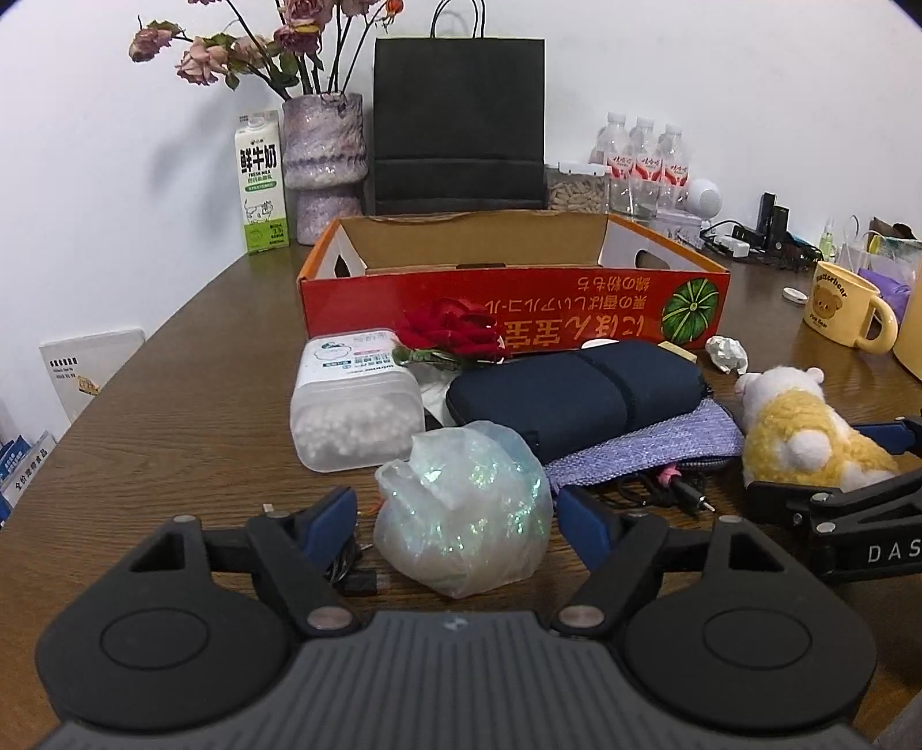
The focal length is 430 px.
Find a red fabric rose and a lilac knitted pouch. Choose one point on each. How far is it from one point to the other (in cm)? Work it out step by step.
Red fabric rose: at (462, 329), depth ≈ 21.3 cm
Lilac knitted pouch: at (709, 431), depth ≈ 19.5 cm
Offset across the image ≈ 13.8 cm
Depth offset = 21.3 − 19.5 = 1.8 cm
Distance = √(offset across the image² + depth offset²) = √(13.8² + 1.8²) = 13.9 cm
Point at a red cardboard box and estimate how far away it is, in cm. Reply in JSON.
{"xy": [562, 280], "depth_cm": 27.1}
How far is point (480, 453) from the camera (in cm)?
14.2
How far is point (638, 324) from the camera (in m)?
0.302
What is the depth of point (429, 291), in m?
0.261
